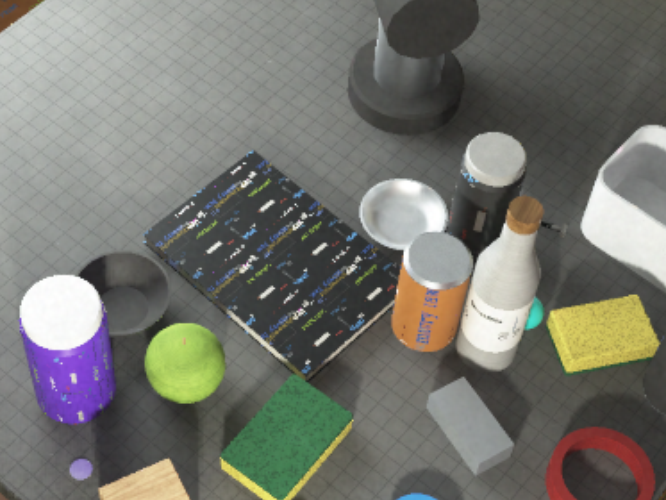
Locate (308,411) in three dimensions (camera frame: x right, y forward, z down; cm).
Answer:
(-2.4, 131.1, 15.2)

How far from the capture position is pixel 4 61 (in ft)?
5.162

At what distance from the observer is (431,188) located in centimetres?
148.1

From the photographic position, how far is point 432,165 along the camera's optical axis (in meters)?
1.524

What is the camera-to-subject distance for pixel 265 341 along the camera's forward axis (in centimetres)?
137.1

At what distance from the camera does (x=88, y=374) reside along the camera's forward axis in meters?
1.247

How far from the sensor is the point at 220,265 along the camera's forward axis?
141.2 centimetres

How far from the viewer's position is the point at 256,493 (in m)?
1.286

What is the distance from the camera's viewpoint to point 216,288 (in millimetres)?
1396

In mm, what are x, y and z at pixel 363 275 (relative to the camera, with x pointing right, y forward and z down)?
(31, 1415, 26)

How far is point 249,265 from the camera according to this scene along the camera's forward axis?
1.414m
